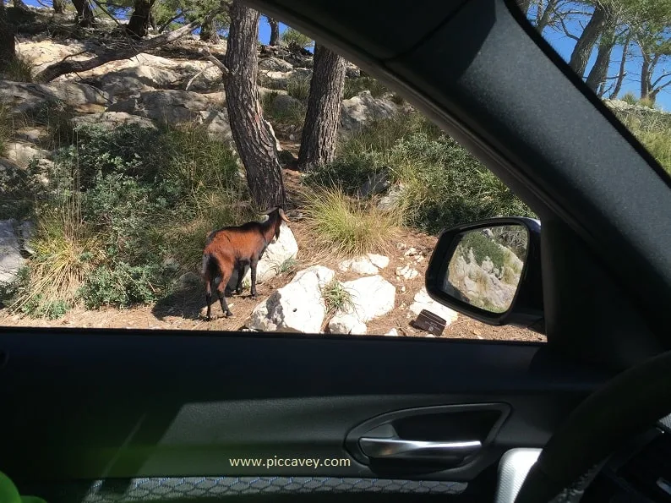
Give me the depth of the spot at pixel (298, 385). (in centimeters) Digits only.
134

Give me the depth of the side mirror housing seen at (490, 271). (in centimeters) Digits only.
150

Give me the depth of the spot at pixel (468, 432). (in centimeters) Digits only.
132

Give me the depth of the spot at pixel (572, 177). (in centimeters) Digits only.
119

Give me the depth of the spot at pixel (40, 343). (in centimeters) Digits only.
138

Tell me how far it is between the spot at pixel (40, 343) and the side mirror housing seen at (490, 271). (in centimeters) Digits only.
82

